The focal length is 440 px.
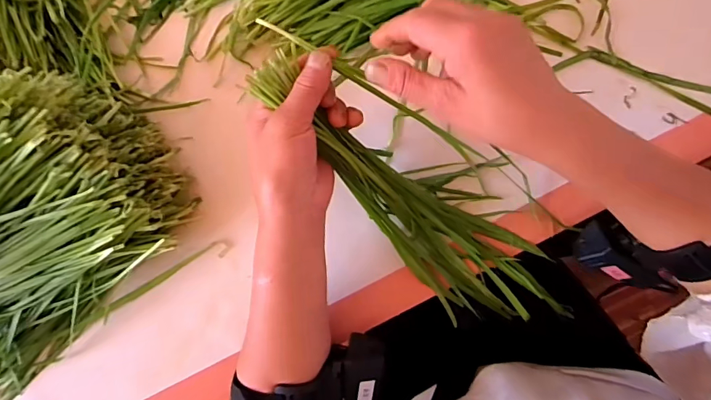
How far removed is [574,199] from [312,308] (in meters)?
0.231

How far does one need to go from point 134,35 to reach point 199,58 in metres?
0.074

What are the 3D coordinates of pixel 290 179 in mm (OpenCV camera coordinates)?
(-43, -14, 295)

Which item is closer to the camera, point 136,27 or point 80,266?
point 80,266

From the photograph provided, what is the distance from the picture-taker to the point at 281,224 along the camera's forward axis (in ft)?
0.974

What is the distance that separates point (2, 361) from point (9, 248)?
0.377 feet

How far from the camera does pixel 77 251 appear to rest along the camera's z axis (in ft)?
1.125

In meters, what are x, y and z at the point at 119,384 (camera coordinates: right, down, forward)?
(-0.205, 0.161, 0.384)

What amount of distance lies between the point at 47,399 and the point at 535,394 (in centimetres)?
41.3

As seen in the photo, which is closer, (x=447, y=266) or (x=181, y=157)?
(x=447, y=266)

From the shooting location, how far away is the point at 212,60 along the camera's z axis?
420mm

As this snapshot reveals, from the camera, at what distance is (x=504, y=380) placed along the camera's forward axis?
12.91 inches

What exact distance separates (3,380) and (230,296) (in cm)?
21.4

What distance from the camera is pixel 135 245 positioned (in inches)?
15.05

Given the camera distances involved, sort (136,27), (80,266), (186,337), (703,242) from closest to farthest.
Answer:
(703,242), (80,266), (186,337), (136,27)

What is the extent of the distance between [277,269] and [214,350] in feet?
0.463

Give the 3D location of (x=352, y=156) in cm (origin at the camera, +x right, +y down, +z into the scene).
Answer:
(-0.3, -3.3, 33.1)

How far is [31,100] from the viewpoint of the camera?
0.322m

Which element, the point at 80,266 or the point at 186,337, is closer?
the point at 80,266

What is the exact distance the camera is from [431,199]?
36.6cm

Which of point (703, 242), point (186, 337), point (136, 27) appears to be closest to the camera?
point (703, 242)

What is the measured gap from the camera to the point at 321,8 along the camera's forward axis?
15.60 inches

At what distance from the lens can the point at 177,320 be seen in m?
0.391
